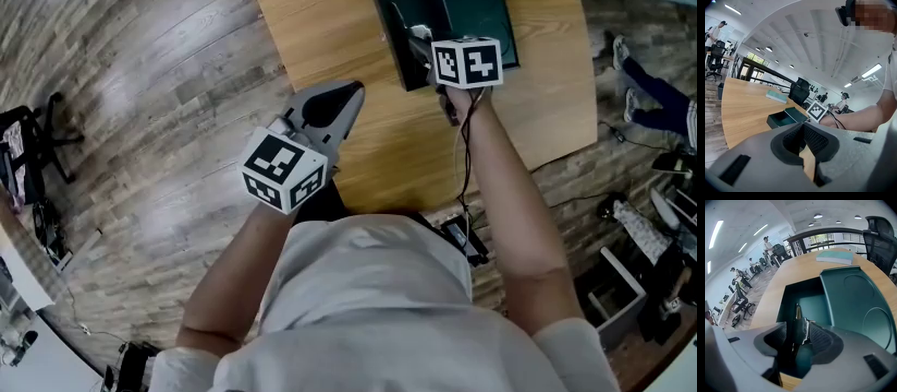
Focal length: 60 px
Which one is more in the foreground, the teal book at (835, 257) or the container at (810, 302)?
container
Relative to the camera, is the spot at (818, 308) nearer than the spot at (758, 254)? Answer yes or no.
Yes.
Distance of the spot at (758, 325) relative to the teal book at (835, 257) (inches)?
22.2
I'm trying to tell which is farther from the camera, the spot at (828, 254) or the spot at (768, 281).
spot at (768, 281)
